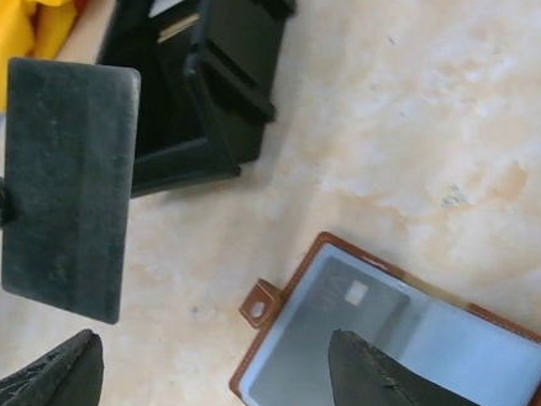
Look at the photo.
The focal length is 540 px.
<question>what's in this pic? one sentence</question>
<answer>A dark rectangular card, a black open container and a brown-edged holder with a clear window are seen over a pale mottled surface, with dark gripper fingers at the bottom edge.</answer>
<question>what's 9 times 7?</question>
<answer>63</answer>
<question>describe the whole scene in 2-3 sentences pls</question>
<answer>The camera looks down on a cream, mottled surface with a black open container near the top left and something bright yellow in the corner. A dark flat card is at the left, and a brown-trimmed holder with a clear window lies at the lower right. Two dark gripper fingers show along the bottom.</answer>
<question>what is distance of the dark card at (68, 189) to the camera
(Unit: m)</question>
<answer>0.183 meters</answer>
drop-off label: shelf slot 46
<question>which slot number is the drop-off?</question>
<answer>Slot 46</answer>
